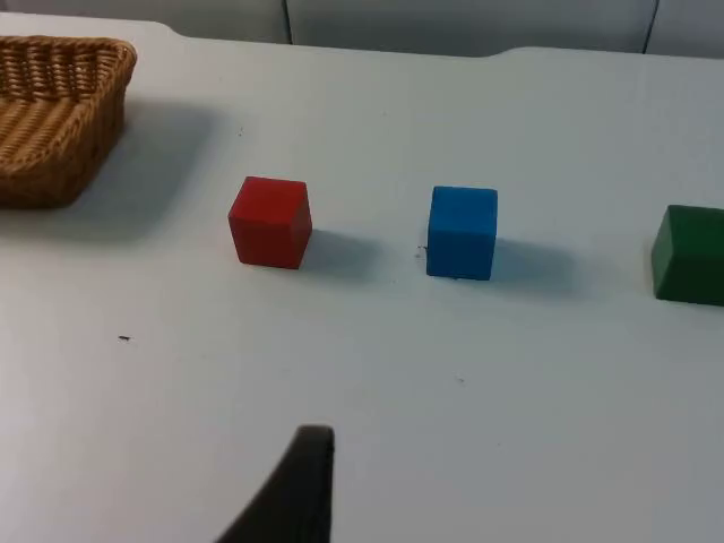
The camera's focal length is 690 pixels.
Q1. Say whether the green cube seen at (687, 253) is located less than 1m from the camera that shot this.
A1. Yes

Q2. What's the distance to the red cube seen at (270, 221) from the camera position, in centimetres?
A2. It's about 51.1cm away.

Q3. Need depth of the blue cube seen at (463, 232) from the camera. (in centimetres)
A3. About 49.5cm from the camera.

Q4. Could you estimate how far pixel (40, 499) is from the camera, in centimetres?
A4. It's about 42.8cm away.

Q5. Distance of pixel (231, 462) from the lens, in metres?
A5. Looks like 0.437m.

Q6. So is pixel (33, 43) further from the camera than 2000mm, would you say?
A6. No

